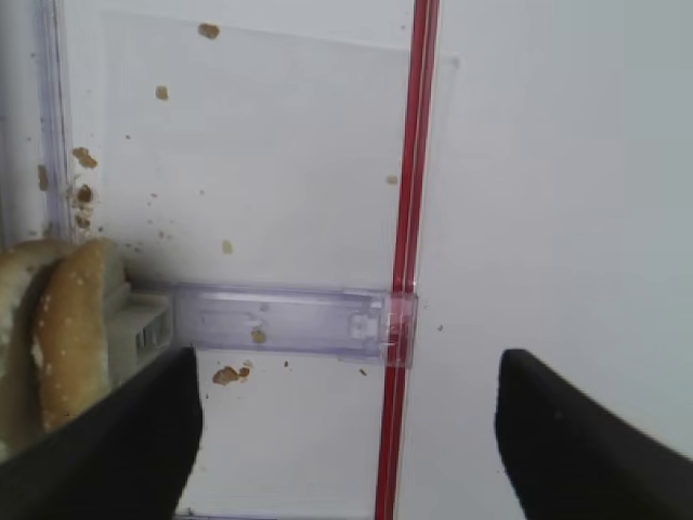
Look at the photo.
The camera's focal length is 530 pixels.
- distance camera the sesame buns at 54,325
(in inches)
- 7.1 inches
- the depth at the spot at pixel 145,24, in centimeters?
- 23.1 centimeters
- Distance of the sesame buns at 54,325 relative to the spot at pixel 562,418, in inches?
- 6.5 inches
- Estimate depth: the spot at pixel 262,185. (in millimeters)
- 247 millimeters
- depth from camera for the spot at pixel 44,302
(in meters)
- 0.187 meters
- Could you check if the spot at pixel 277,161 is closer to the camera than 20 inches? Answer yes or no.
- Yes
